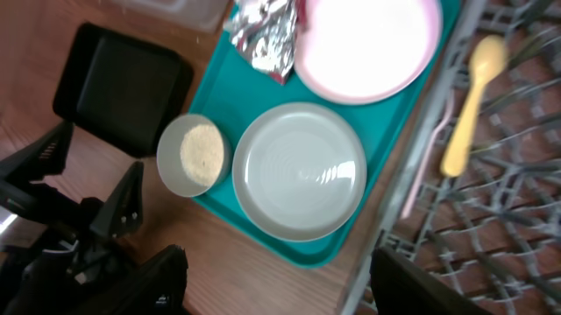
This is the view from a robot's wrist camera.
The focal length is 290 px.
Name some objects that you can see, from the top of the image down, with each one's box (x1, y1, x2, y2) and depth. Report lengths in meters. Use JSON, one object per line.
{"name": "teal tray", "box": [189, 0, 460, 268], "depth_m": 0.452}
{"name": "pink plate", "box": [295, 0, 442, 105], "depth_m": 0.388}
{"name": "gray dish rack", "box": [337, 0, 561, 315], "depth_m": 0.317}
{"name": "silver foil wrapper", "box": [224, 0, 305, 84], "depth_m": 0.383}
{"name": "black plastic container", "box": [53, 24, 193, 158], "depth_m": 0.534}
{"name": "yellow spoon", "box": [441, 35, 508, 177], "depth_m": 0.294}
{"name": "pink straw", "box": [400, 92, 454, 219], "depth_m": 0.318}
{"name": "white plate", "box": [232, 102, 366, 242], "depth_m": 0.401}
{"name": "white bowl", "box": [157, 115, 231, 197], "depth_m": 0.446}

